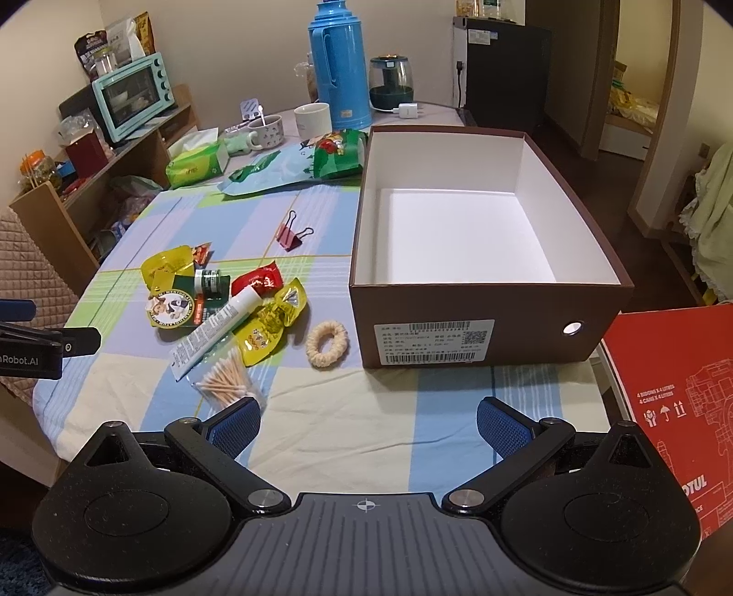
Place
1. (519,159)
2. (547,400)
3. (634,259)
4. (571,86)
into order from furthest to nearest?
(571,86) > (634,259) > (519,159) > (547,400)

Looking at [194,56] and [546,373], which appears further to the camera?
[194,56]

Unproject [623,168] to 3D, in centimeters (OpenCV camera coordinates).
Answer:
(219.2, -126.7, 210.4)

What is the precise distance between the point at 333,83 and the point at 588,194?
1.989 meters

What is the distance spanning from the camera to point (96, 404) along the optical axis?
328 millimetres

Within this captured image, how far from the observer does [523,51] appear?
0.761 meters

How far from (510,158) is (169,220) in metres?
0.633

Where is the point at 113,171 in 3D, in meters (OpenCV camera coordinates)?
(-1.146, -0.663, 1.133)

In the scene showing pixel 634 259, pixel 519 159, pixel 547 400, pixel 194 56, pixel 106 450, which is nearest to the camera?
pixel 106 450

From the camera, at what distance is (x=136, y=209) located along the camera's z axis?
1.109 meters

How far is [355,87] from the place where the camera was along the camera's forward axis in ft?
2.228

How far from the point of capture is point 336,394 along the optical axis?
1.065 feet

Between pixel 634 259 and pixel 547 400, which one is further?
pixel 634 259

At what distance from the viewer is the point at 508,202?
50.6cm

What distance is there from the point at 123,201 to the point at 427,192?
1285mm

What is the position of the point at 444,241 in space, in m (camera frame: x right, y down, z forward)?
(0.106, -0.103, 0.451)

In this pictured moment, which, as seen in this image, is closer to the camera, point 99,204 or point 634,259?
point 99,204

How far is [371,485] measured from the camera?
26.6 cm

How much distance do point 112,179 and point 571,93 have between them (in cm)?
330.2

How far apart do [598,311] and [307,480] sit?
29.6 centimetres

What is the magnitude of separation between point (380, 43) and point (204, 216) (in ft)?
3.522

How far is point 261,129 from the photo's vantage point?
0.686m

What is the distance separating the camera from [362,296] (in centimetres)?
25.6
